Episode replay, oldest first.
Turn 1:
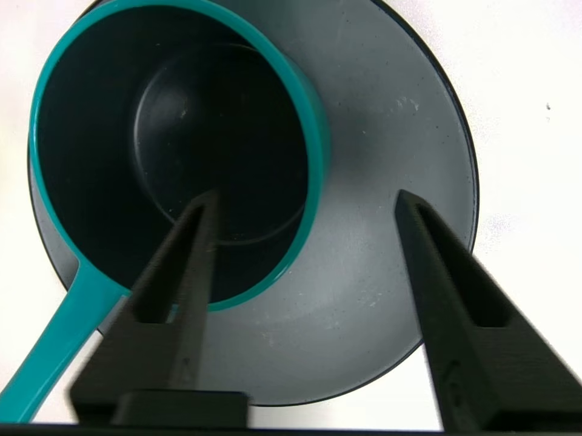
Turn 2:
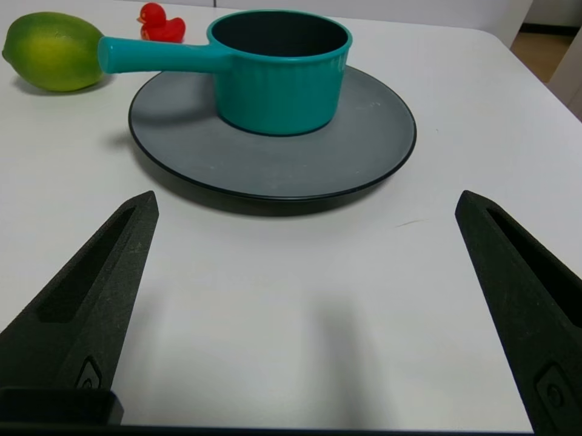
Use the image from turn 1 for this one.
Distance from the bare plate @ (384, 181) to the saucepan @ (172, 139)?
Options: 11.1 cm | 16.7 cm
11.1 cm
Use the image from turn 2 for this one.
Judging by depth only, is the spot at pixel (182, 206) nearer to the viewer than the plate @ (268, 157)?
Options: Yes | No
Yes
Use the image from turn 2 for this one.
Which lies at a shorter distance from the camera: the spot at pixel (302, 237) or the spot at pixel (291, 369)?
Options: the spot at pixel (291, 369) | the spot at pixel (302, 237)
the spot at pixel (291, 369)
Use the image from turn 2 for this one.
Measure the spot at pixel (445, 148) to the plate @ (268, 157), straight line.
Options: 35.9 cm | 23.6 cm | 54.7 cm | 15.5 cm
15.5 cm
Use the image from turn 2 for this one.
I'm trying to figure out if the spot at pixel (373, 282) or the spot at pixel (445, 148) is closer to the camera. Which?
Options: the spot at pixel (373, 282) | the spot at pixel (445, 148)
the spot at pixel (373, 282)
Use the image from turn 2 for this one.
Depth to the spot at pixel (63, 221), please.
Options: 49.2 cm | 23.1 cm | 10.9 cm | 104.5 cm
23.1 cm
